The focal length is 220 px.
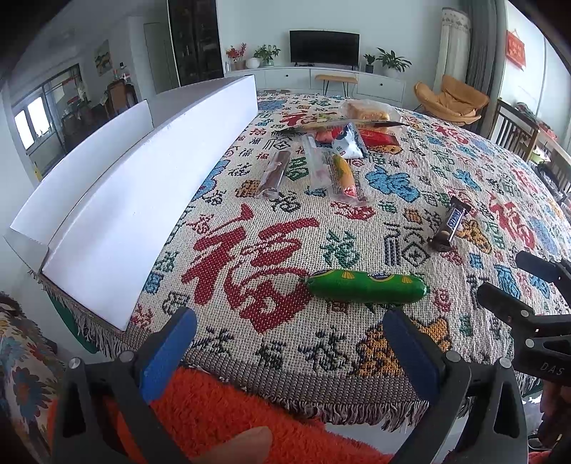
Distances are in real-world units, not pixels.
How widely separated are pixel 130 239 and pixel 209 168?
0.531ft

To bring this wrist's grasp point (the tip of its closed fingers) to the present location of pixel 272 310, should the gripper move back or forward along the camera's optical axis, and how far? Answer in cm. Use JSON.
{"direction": "forward", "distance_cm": 3.0}

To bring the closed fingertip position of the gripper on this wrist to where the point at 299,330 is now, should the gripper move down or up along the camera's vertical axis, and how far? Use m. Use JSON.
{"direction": "down", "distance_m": 0.026}

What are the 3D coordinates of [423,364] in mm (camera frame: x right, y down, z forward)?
(50, 44, 61)

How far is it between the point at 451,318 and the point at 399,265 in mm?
70

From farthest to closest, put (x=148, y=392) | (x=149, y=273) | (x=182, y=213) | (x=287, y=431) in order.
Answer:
1. (x=182, y=213)
2. (x=149, y=273)
3. (x=287, y=431)
4. (x=148, y=392)

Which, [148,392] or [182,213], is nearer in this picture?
[148,392]

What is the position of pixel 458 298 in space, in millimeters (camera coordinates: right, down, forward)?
(155, 49, 152)

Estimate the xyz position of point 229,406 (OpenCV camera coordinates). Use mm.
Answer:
(-36, 98, 104)

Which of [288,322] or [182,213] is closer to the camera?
[288,322]

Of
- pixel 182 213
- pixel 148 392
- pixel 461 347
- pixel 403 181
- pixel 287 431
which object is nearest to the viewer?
pixel 148 392

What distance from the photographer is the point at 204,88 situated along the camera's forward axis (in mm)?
368

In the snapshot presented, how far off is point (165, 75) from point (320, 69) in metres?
2.87

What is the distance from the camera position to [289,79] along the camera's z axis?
7.180ft

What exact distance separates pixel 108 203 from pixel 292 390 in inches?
7.31

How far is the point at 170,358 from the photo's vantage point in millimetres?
72

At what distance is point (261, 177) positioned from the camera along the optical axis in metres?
0.24

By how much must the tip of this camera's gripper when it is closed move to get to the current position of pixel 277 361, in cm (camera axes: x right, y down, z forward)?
(-0.8, 4.4, 0.5)

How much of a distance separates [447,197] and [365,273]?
0.668 ft

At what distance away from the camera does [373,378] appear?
0.12 metres

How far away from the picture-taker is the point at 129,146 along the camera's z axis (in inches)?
15.08

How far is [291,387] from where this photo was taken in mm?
123

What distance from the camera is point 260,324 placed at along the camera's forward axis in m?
0.15

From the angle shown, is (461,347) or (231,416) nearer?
(231,416)

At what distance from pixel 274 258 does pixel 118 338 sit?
0.537 ft

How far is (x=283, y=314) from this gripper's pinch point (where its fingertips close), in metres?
0.03

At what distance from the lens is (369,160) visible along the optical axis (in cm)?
29.5
